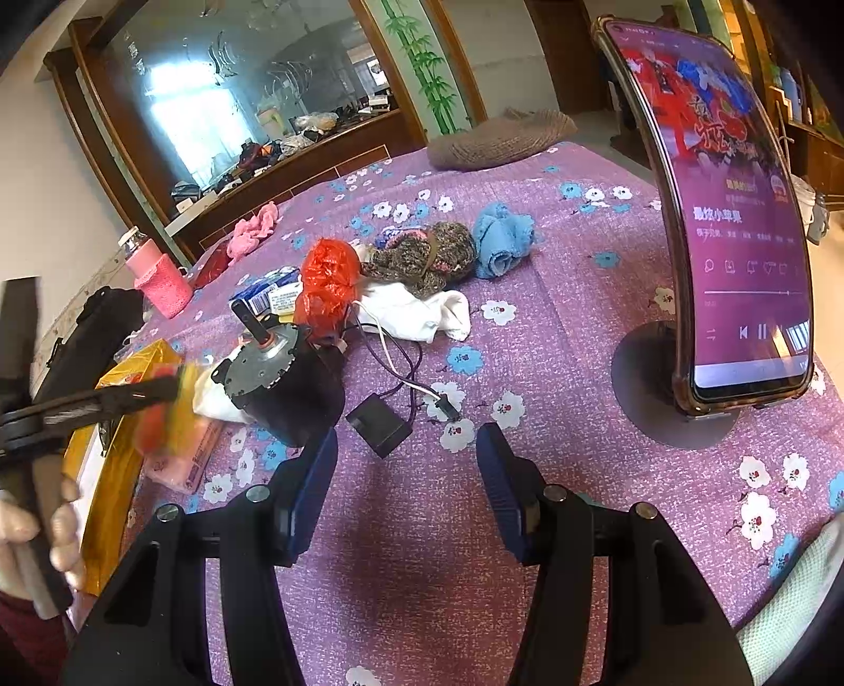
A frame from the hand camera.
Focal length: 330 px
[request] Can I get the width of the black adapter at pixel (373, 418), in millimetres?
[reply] roughly 22mm
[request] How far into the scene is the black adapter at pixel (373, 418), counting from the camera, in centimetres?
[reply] roughly 17.2cm
